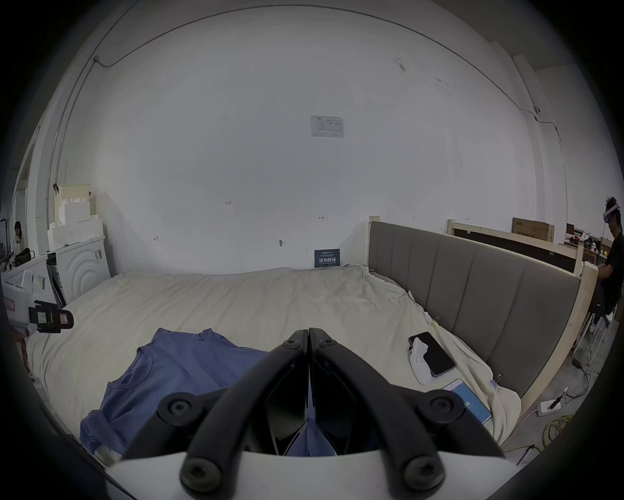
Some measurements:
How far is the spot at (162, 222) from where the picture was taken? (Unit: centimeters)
105.5 cm from the camera.
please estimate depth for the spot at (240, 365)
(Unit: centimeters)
Approximately 40.7 cm.
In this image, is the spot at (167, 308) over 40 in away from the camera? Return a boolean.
false
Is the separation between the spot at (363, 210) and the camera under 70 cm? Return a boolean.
false
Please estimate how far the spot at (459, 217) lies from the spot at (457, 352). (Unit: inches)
About 59.0 in, straight-line.
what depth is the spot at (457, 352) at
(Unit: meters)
Somewhere near 0.351 m.
